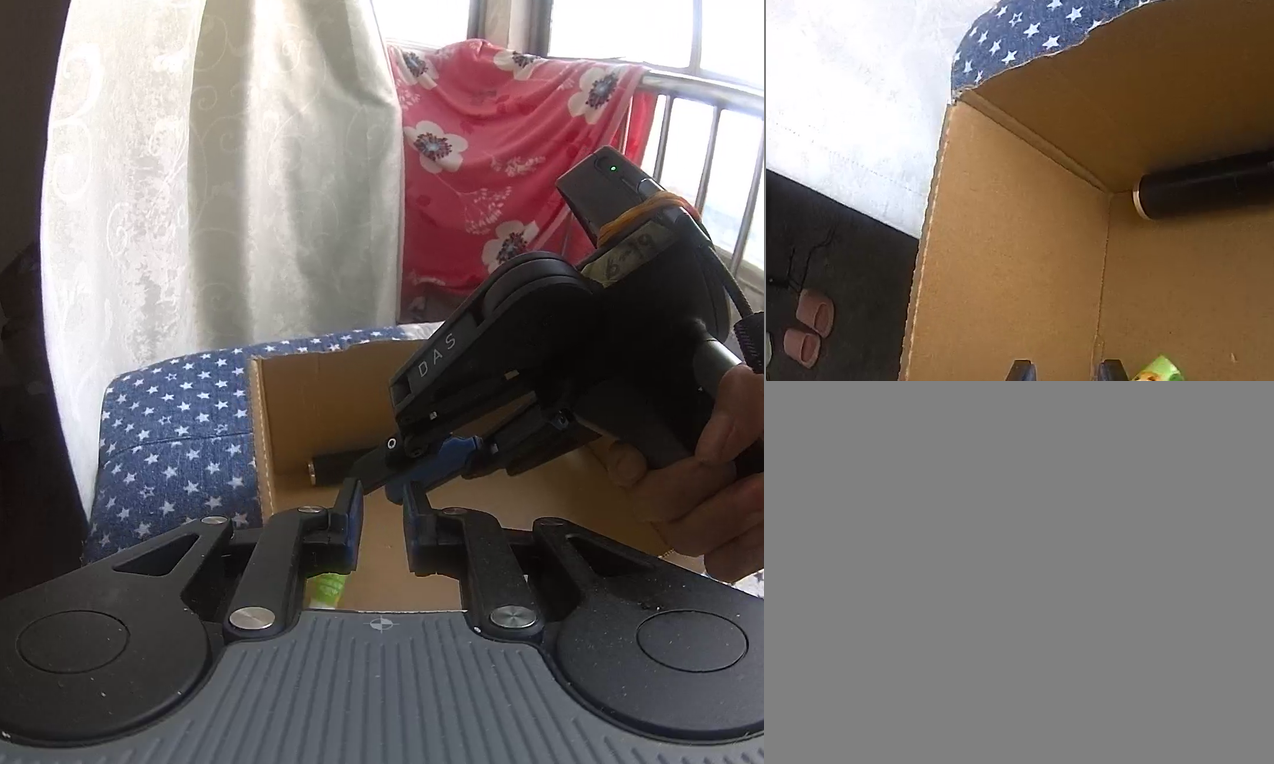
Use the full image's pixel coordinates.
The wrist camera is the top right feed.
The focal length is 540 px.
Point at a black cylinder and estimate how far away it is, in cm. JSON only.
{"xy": [1219, 182], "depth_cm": 22.0}
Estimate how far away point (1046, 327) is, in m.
0.225
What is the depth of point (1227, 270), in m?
0.224
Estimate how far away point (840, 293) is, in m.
1.442
